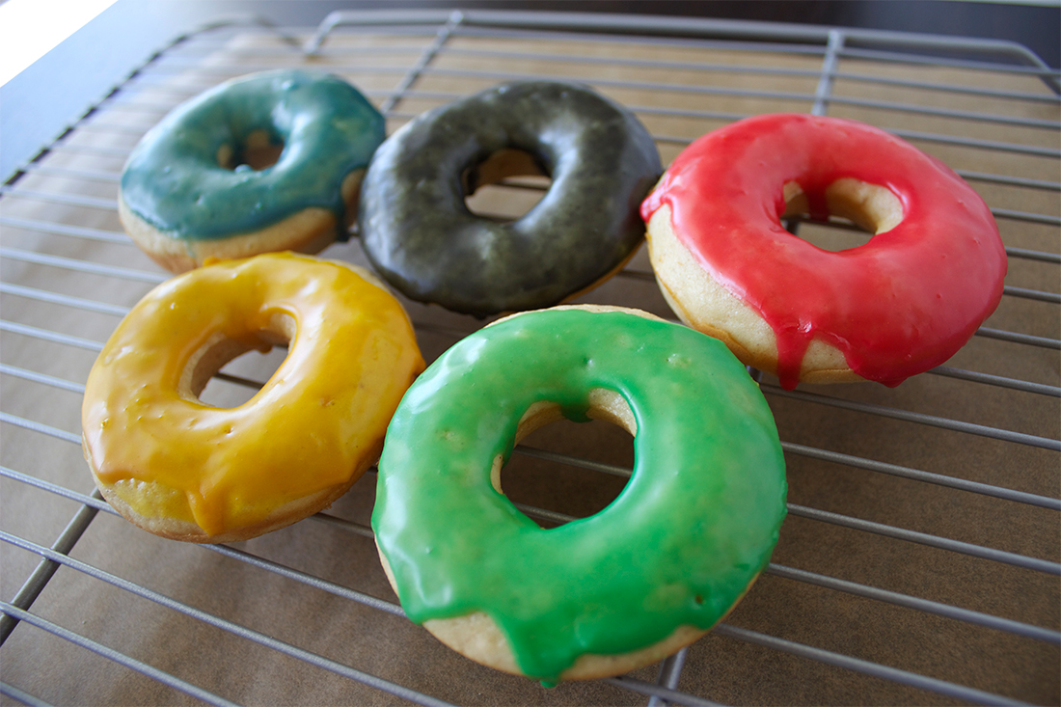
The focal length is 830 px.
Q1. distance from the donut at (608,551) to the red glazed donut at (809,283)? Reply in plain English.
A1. The donut at (608,551) and the red glazed donut at (809,283) sit about 7.6 centimetres from each other.

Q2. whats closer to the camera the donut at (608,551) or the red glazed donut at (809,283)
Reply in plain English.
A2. When the donut at (608,551) and the red glazed donut at (809,283) are compared by distance to the camera, the closer is the donut.

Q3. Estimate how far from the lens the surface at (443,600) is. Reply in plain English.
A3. The surface at (443,600) is at a depth of 15.8 centimetres.

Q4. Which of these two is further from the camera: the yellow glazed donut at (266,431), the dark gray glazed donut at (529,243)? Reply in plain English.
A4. Between the yellow glazed donut at (266,431) and the dark gray glazed donut at (529,243), the one lying at greater depth is the dark gray glazed donut.

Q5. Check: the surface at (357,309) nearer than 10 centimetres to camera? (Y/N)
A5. N

